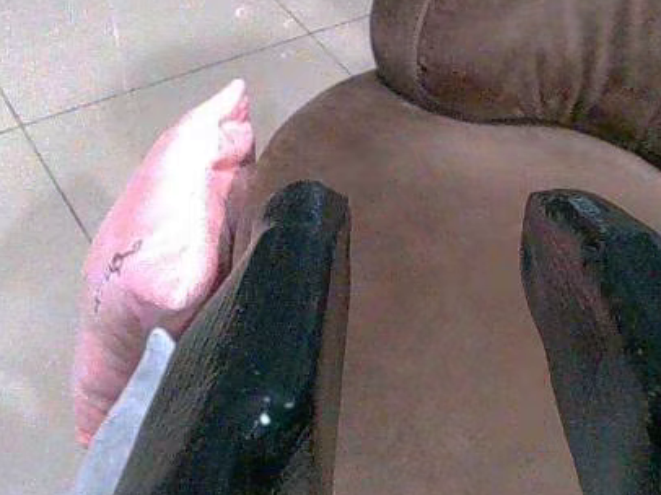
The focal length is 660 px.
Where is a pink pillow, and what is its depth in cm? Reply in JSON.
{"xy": [161, 248], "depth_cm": 53.7}
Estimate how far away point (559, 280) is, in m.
0.086
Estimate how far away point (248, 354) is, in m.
0.060
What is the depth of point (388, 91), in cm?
67.4
